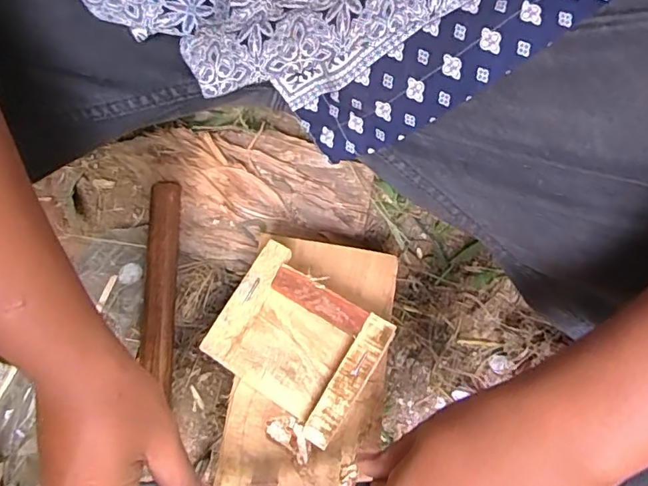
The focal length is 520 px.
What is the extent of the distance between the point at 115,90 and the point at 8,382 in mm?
278

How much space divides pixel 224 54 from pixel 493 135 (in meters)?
0.160

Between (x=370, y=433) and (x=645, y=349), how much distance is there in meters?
0.226

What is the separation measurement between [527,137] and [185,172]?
0.320 m

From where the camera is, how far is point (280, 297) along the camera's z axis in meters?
0.417

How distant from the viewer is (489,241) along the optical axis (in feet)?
1.079

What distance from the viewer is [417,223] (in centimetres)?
50.9

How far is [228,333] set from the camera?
1.277 ft

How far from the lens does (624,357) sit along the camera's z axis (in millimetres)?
223

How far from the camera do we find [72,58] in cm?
30.7

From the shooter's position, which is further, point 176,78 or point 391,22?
point 176,78

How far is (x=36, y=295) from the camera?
0.845 feet

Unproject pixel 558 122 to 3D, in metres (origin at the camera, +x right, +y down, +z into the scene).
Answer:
(0.130, -0.067, 0.287)

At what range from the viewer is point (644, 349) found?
0.219m

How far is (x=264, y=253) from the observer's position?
16.05 inches

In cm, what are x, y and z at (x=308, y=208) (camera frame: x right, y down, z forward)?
(-1.5, -3.3, 49.9)

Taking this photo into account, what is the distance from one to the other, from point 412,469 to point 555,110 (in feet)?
0.693

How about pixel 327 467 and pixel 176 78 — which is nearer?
pixel 176 78

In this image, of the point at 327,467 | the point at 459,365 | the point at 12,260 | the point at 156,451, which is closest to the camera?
the point at 12,260

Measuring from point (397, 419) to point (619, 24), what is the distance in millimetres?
341

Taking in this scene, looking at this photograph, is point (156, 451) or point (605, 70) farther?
point (156, 451)

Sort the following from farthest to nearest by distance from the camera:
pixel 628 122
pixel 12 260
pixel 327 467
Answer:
1. pixel 327 467
2. pixel 628 122
3. pixel 12 260

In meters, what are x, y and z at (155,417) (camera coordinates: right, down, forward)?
(-0.099, 0.103, 0.305)
